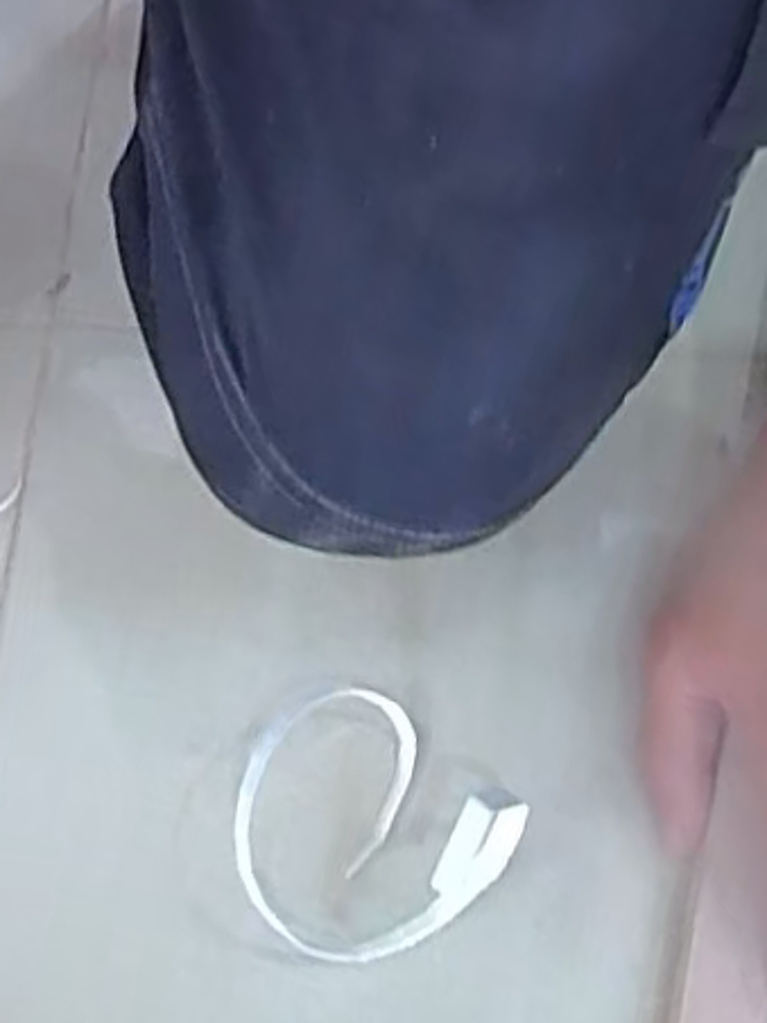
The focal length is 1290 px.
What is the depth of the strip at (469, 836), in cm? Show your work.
Endpoints: (252, 742), (464, 911)
True size ≈ 8.3 cm
Size in pixels = √((464 - 252)² + (911 - 742)²) = 271 px
Depth = focal length × true size / size in pixels = 1290 × 8.3 / 271 = 39.5 cm
